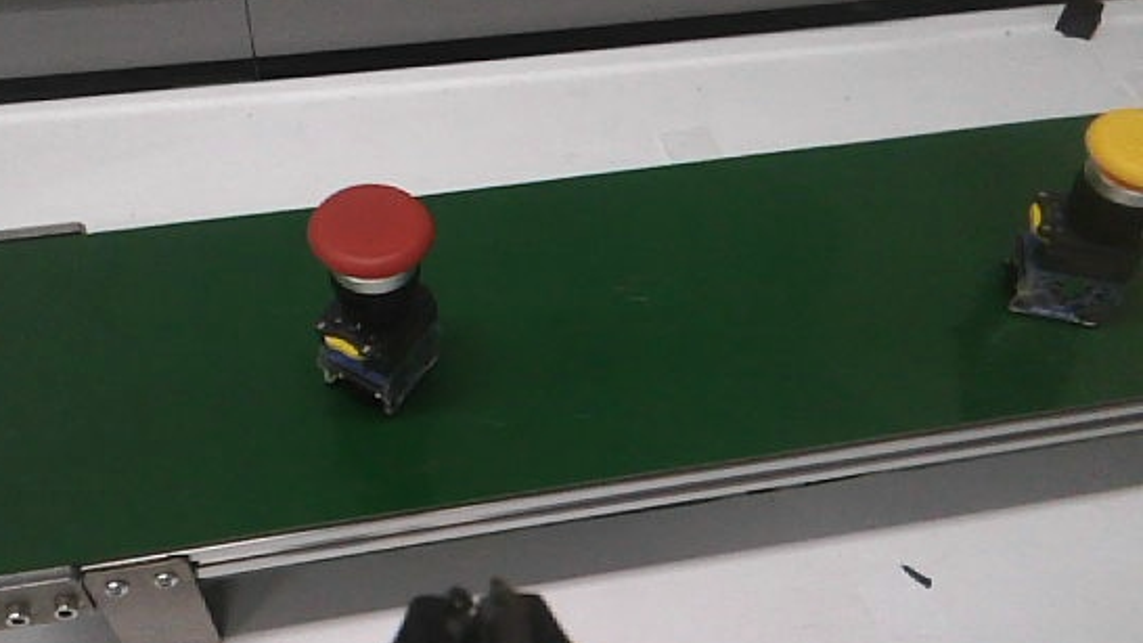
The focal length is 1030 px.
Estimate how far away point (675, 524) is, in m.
0.429
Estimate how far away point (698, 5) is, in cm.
60.1
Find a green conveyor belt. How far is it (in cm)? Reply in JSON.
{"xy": [88, 398], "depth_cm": 36.8}
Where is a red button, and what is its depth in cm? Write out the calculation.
Location: (373, 231)
Opposite edges: (308, 231), (434, 231)
Apparent size = 434 - 308 = 126 px
Real size ≈ 3.9 cm
Depth = focal length * real size / apparent size = 1030 * 3.9 / 126 = 31.9 cm
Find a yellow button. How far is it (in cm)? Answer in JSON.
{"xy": [1112, 139], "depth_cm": 35.9}
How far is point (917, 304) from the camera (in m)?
0.405
